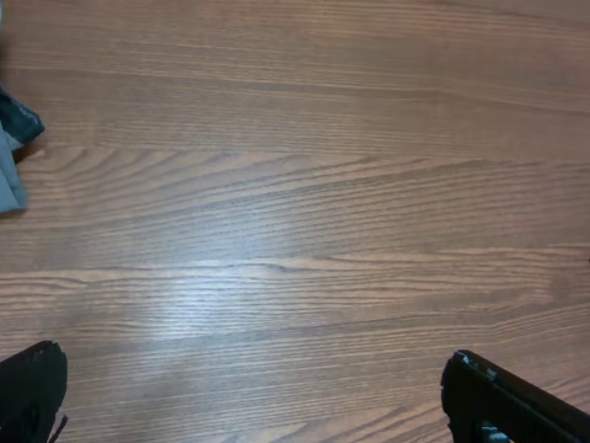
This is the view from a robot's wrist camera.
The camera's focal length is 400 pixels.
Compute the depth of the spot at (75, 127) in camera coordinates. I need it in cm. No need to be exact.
38 cm

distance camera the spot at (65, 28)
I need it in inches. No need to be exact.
16 in

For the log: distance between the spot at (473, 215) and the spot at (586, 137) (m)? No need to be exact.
0.27 m

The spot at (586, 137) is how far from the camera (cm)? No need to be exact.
65 cm

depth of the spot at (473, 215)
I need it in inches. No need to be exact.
21 in

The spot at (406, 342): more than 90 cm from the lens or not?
no

